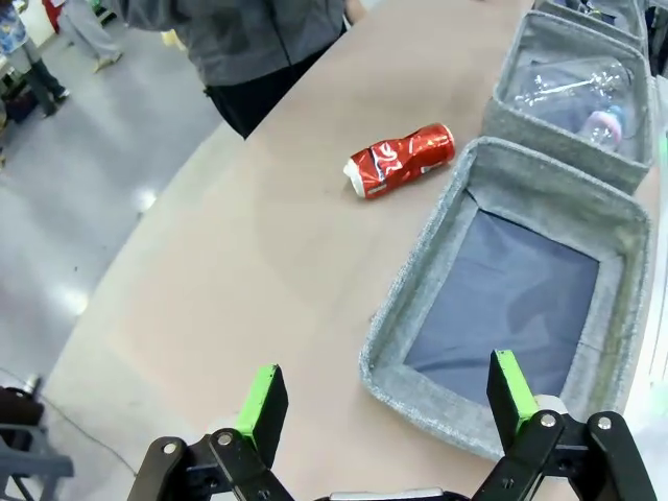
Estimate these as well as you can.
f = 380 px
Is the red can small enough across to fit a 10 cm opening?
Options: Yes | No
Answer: Yes
